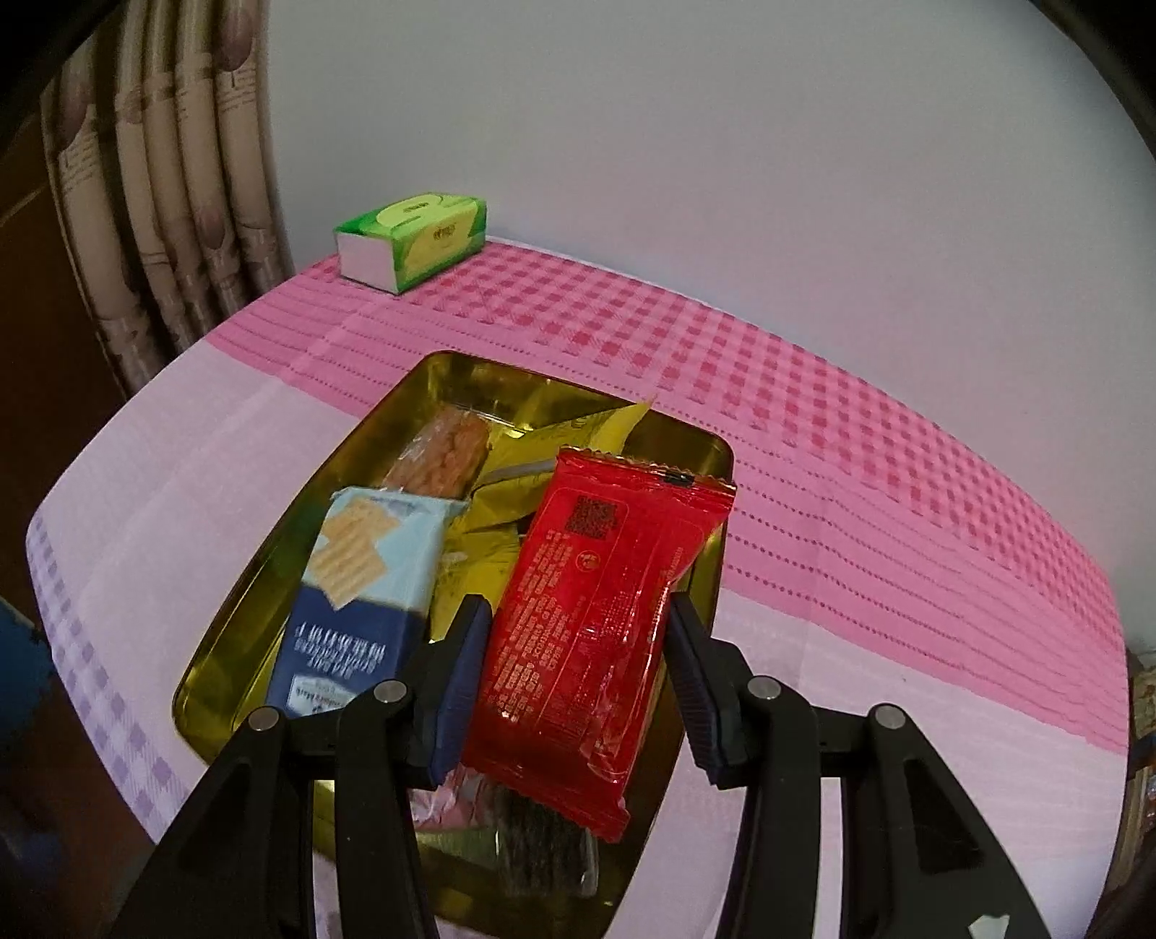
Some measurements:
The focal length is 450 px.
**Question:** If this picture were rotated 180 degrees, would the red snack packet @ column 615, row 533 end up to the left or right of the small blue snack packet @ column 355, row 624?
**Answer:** left

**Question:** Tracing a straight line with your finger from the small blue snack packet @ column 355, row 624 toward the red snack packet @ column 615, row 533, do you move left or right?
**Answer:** right

